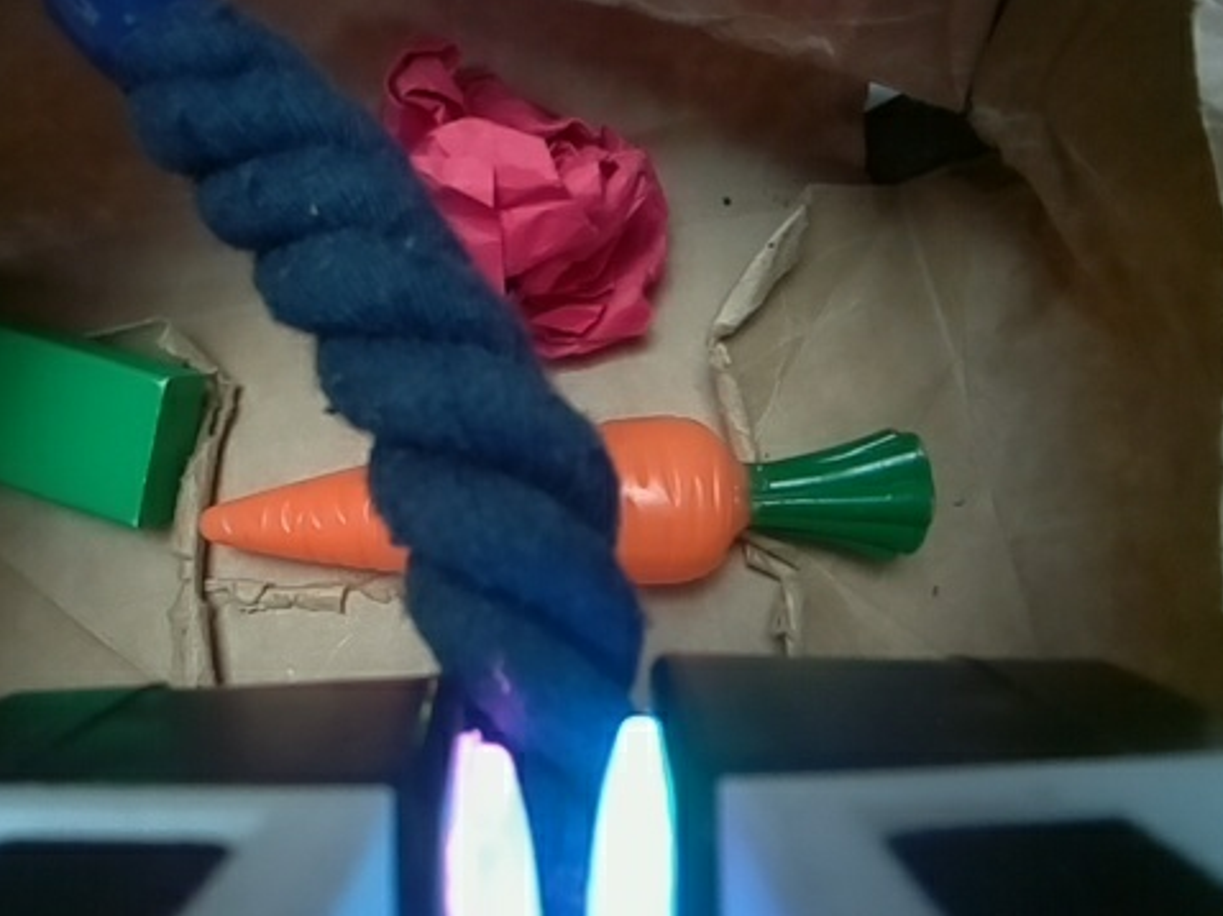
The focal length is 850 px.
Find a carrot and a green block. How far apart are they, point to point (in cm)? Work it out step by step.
Carrot: pixel (863, 495), depth ≈ 14.2 cm
Green block: pixel (80, 423), depth ≈ 15.3 cm
Offset in the image plane ≈ 14.0 cm
Depth offset = 15.3 - 14.2 = 1.1 cm
Straight-line distance = sqrt(offset in the image plane^2 + depth offset^2) = sqrt(14.0^2 + 1.1^2) = 14.0 cm
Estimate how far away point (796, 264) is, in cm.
16.4
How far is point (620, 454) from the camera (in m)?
0.14
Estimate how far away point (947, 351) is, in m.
0.16
